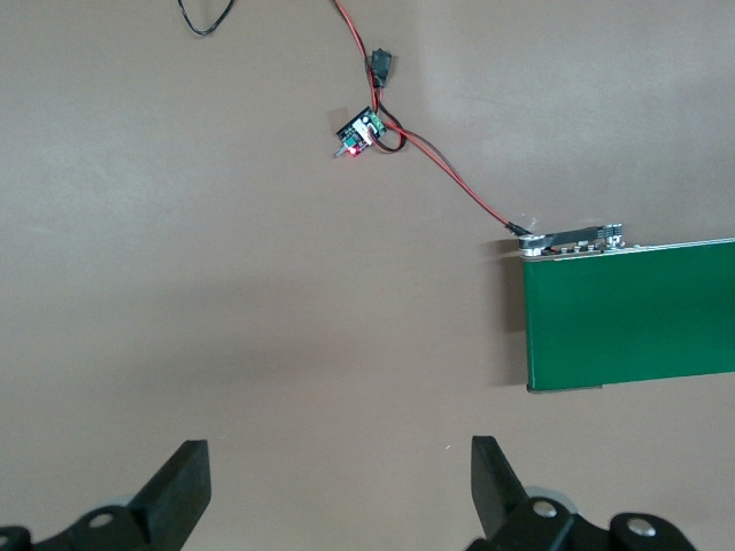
From the fingertips, the distance to the small circuit board @ <358, 134> comes to 0.415m.
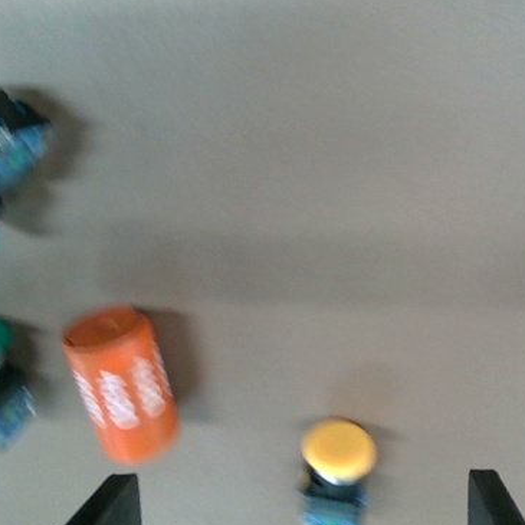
From the fingertips, the distance to the orange can comes to 0.168m.
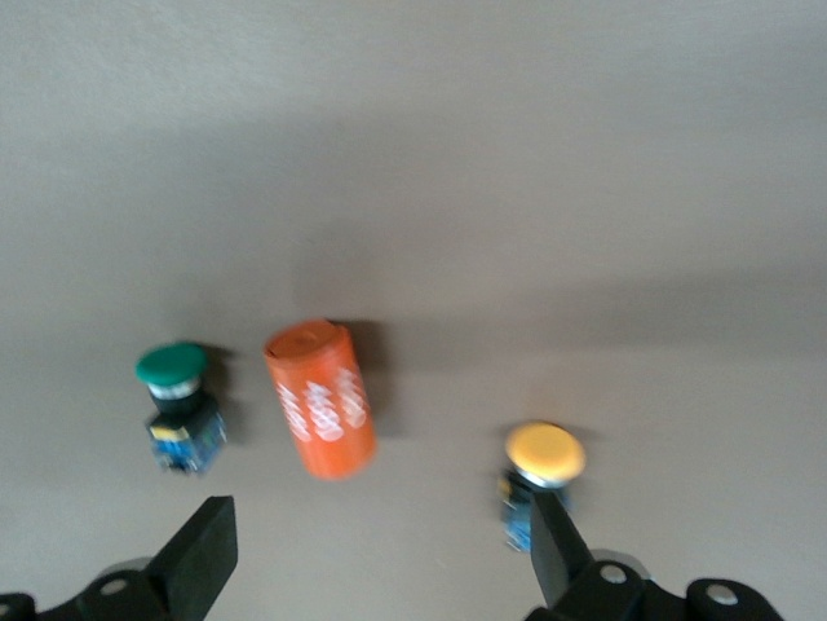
From the fingertips, the distance to the orange can comes to 0.106m.
